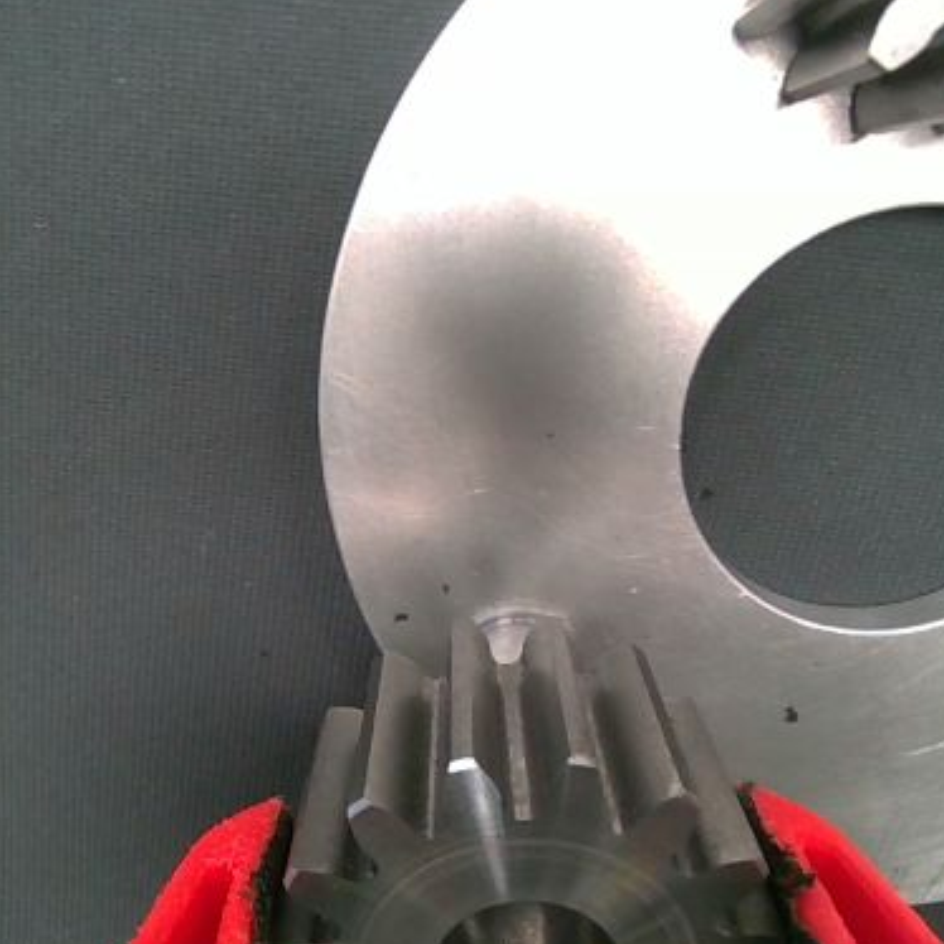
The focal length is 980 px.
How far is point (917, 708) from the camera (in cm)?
12.5
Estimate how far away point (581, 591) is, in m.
0.122
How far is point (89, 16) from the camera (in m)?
0.110
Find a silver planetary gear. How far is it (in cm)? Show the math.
Location: (528, 872)
Edge pixels: (291, 852), (774, 916)
Apparent size = √((774 − 291)² + (916 − 852)²) = 487 px
Real size ≈ 4.0 cm
Distance = focal length × real size ÷ apparent size = 980 × 4.0 ÷ 487 = 8.0 cm
